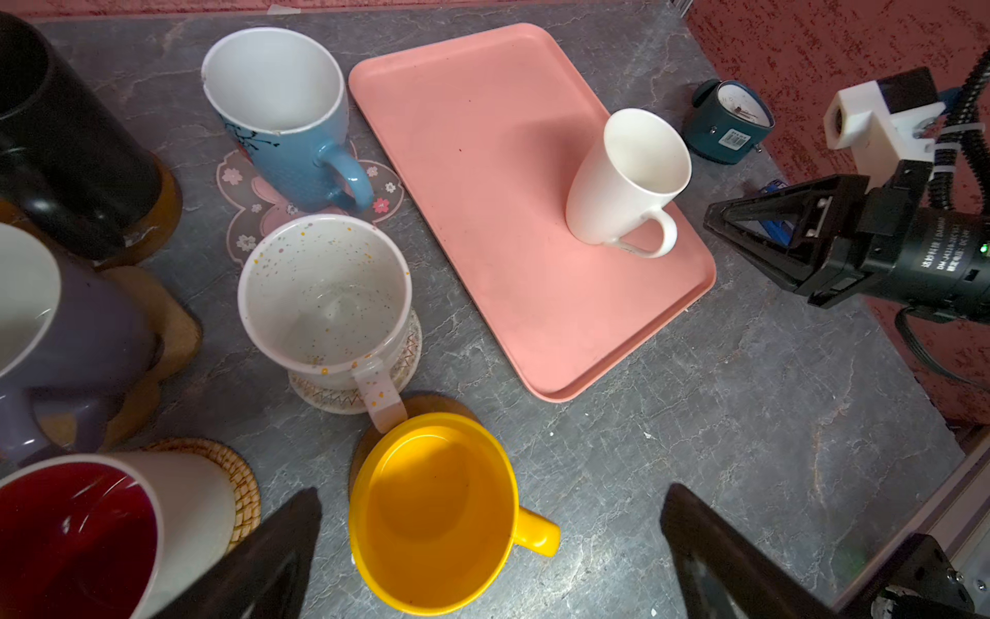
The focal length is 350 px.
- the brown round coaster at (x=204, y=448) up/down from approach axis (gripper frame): 10 centimeters down
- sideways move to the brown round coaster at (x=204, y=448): 19 centimeters to the left
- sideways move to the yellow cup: 4 centimeters to the left
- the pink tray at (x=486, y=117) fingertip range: 39 centimeters
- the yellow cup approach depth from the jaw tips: 10 centimeters
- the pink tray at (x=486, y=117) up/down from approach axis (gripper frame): 9 centimeters up
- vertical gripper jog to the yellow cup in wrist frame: 15 centimeters down
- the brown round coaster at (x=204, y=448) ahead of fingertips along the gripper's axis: 11 centimeters
